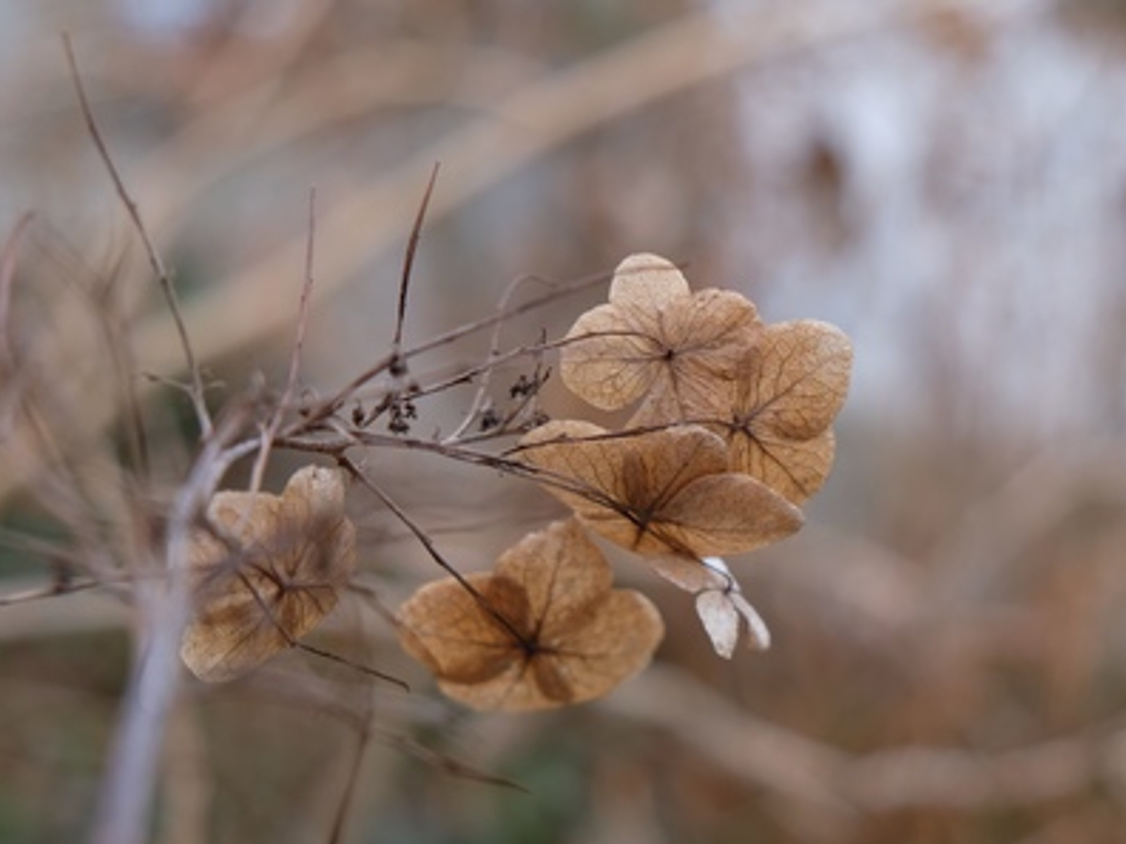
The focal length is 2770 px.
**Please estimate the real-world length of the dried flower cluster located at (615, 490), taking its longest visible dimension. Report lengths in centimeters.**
The length of the dried flower cluster located at (615, 490) is about 8 cm.

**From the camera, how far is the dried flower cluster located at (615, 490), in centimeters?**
In this image, the depth of the dried flower cluster located at (615, 490) is roughly 30 cm.

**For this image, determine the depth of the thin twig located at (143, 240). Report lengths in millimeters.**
The depth of the thin twig located at (143, 240) is 305 mm.

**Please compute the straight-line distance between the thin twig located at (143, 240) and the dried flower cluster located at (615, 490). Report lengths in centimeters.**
From the thin twig located at (143, 240) to the dried flower cluster located at (615, 490) it is 6 cm.

